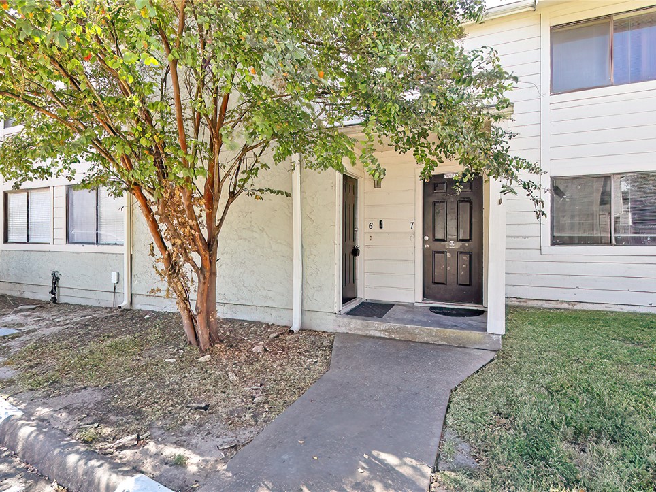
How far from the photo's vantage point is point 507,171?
2990 mm

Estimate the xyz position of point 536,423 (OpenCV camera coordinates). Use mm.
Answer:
(1474, 1255, 2454)

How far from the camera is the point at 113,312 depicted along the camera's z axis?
6.36 meters

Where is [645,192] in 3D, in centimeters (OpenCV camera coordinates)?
(492, -82, 537)

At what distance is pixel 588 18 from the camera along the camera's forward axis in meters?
5.61

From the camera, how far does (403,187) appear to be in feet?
18.9

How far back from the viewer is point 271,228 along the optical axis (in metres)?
5.24

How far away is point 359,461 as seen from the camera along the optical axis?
2.18 meters

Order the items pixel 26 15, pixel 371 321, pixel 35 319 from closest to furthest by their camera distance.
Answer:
pixel 26 15
pixel 371 321
pixel 35 319

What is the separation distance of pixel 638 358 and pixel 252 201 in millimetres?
5060

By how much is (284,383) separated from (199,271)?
1574mm

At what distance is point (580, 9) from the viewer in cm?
562

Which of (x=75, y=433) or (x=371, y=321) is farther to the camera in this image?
(x=371, y=321)

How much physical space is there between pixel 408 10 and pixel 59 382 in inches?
197

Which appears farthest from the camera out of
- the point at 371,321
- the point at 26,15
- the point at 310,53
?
the point at 371,321

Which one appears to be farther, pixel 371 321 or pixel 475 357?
pixel 371 321

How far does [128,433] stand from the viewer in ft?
8.40

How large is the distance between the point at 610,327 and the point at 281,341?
4386 mm

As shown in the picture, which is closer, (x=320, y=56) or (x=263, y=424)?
(x=263, y=424)

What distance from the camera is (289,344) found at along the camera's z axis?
4.37 m

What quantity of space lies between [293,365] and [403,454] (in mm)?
1765

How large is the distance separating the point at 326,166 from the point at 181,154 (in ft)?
4.74

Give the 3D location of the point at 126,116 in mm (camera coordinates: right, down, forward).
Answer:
(-1846, -1183, 3203)
